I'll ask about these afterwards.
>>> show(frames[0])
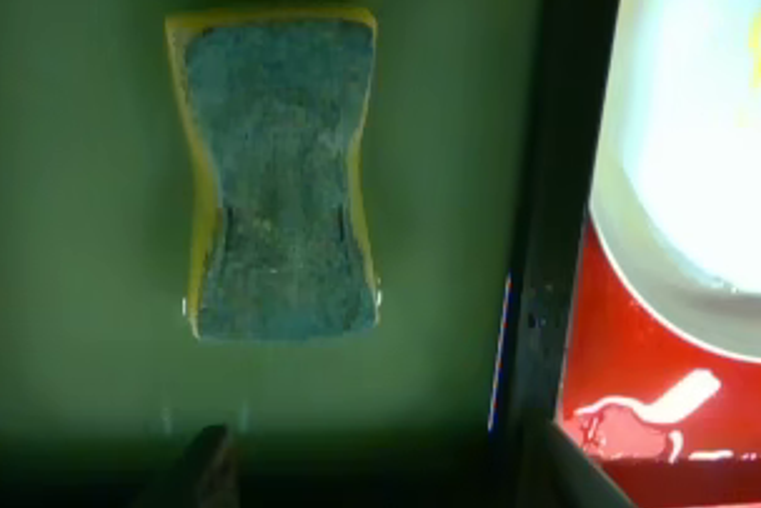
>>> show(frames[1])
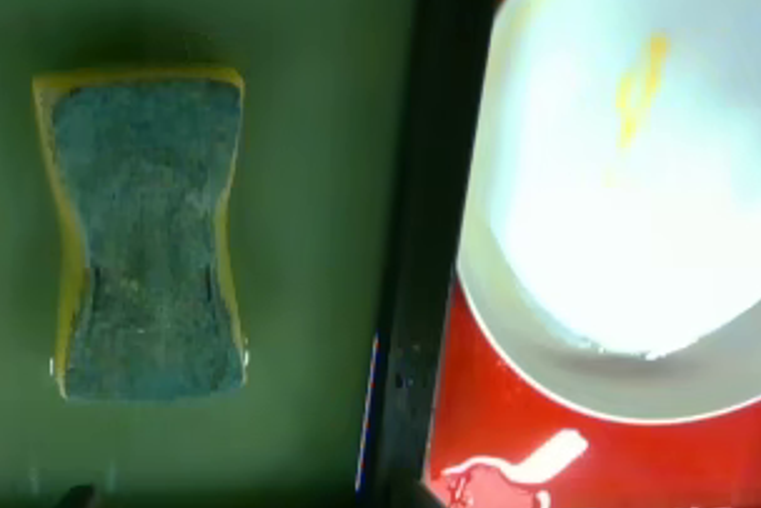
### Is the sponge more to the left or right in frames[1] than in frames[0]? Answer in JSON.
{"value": "left"}

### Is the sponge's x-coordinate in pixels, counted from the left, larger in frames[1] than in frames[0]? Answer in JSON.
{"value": "no"}

